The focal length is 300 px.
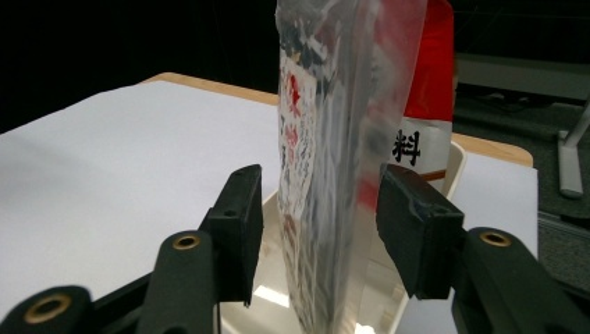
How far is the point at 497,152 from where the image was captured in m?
0.440

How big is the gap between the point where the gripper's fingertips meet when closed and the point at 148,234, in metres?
0.278

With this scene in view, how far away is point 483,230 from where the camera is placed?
0.068 m

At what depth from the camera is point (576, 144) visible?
1414 mm

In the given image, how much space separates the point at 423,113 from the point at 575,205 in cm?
142.1

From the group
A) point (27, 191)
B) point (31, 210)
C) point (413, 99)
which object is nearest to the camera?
point (413, 99)

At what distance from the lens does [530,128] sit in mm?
1623

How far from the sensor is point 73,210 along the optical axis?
1.177 ft

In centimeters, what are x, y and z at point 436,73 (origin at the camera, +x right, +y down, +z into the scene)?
(9.4, -6.2, 19.9)

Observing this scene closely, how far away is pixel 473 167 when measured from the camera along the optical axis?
387mm

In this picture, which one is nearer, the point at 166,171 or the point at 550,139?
the point at 166,171

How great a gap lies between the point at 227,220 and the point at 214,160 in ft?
1.211

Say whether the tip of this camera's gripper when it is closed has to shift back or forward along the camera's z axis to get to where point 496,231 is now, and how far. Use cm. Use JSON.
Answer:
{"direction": "back", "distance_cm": 4.5}

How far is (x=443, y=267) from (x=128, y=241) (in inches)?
12.99

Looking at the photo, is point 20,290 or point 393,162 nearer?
point 393,162

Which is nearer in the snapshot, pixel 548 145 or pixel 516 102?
pixel 548 145

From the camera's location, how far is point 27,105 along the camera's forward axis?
101.8 centimetres

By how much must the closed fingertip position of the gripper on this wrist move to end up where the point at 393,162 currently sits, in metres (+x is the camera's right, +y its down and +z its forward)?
(0.073, -0.011, 0.139)

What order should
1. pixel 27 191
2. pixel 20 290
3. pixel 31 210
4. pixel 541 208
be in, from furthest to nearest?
pixel 541 208 > pixel 27 191 > pixel 31 210 > pixel 20 290

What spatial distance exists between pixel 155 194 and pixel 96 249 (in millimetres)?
89

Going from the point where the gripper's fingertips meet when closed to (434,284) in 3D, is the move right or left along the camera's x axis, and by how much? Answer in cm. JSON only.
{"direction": "right", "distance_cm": 2.5}

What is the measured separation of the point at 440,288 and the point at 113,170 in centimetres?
44.7

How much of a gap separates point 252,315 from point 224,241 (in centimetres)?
20.5

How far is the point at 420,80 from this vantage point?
208 millimetres

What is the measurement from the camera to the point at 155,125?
51.3 centimetres

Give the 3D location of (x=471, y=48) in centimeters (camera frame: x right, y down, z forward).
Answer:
(96.0, -64.9, 163.5)

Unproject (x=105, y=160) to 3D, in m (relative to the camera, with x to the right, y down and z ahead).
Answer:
(-0.275, -0.009, 0.436)
